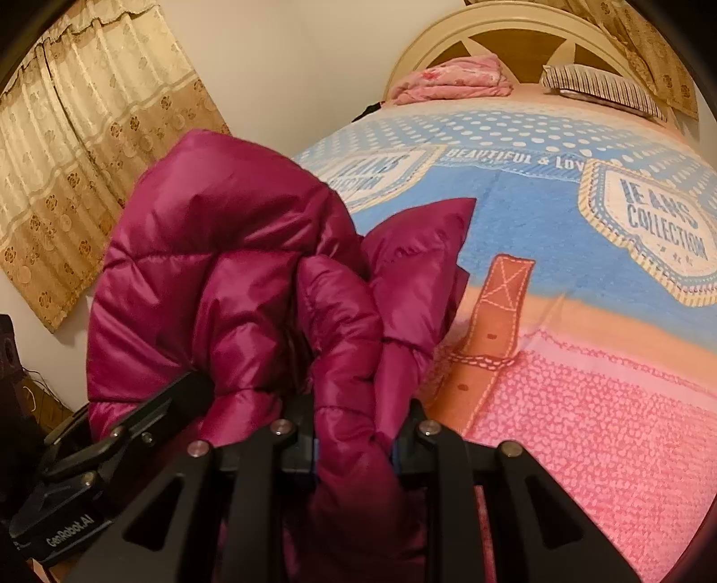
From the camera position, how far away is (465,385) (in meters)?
0.18

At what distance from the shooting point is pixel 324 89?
1629 mm

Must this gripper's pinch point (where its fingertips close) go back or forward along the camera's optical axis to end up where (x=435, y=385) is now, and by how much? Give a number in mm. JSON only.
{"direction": "forward", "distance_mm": 64}

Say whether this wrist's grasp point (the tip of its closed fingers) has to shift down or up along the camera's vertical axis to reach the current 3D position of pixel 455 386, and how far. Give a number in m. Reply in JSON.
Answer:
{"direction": "down", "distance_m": 0.023}

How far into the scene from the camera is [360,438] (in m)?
0.07

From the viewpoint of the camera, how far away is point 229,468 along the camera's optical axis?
0.208ft

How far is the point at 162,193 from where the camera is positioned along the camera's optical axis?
9.5 cm

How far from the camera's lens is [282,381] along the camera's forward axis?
10.9 centimetres

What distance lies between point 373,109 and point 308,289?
6.204 ft

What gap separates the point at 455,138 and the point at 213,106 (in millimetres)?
1373

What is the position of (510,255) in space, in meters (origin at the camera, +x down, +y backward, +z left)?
(-0.050, -0.244, -0.161)

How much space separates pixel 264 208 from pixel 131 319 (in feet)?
0.28

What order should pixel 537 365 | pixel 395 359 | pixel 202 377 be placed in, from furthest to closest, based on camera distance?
1. pixel 537 365
2. pixel 202 377
3. pixel 395 359

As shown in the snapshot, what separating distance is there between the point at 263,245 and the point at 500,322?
0.19m

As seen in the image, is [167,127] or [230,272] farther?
[167,127]

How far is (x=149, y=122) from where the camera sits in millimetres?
876

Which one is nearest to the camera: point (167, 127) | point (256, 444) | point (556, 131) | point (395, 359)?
point (256, 444)

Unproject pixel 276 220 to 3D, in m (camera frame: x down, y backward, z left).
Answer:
(-0.036, -0.111, 0.032)

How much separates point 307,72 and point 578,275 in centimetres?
217.4

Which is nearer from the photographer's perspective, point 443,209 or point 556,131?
point 443,209

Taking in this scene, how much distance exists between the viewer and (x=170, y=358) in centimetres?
11.3

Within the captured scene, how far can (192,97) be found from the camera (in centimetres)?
98.2

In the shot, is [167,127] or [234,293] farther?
[167,127]

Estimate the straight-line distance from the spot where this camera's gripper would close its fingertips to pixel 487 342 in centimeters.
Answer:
12.6

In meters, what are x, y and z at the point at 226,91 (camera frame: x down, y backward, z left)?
(-1.273, -1.146, 0.750)

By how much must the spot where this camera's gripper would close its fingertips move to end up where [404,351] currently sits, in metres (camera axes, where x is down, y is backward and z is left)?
(-0.020, 0.034, -0.018)

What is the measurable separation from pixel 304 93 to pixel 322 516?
2.19 meters
